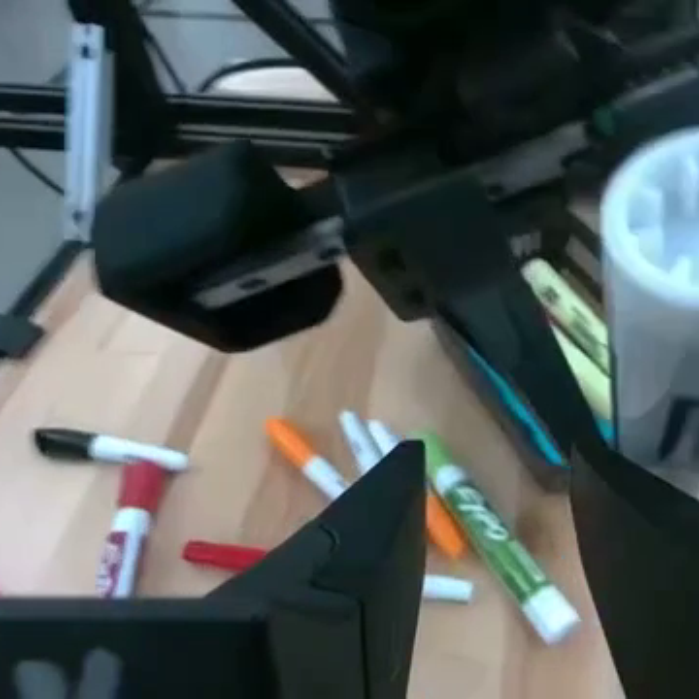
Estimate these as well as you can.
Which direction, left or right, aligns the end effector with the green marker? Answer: right
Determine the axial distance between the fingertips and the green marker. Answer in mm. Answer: 116mm
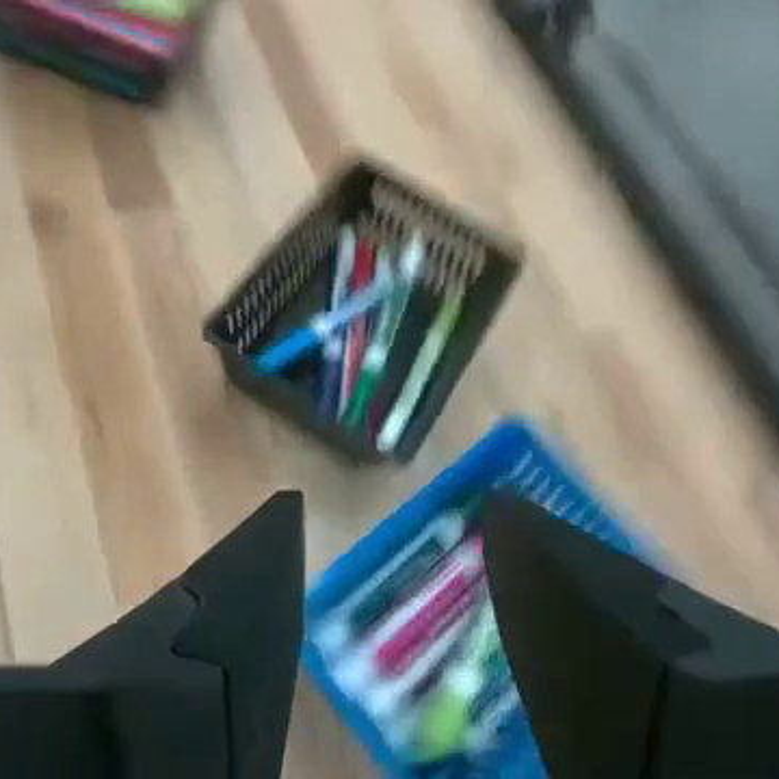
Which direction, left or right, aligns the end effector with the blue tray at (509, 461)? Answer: right
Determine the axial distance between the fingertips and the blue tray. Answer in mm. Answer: 208mm
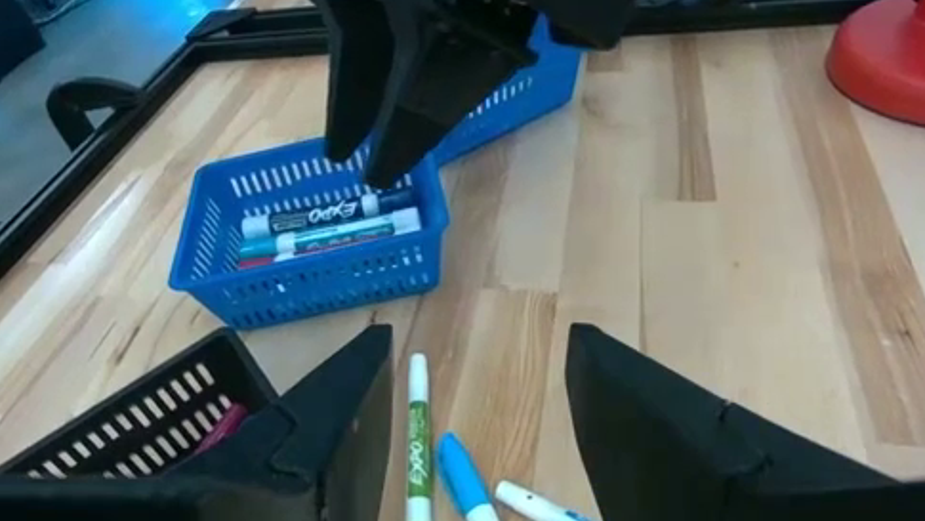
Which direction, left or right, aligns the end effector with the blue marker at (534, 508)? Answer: right
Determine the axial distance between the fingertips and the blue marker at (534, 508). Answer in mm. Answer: 108mm
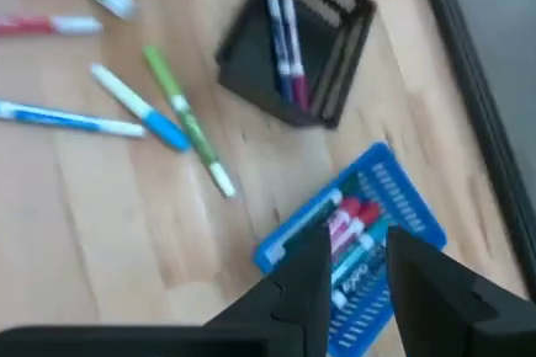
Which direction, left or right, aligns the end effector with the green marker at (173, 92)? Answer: left
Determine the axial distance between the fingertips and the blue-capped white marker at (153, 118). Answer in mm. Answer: 200mm
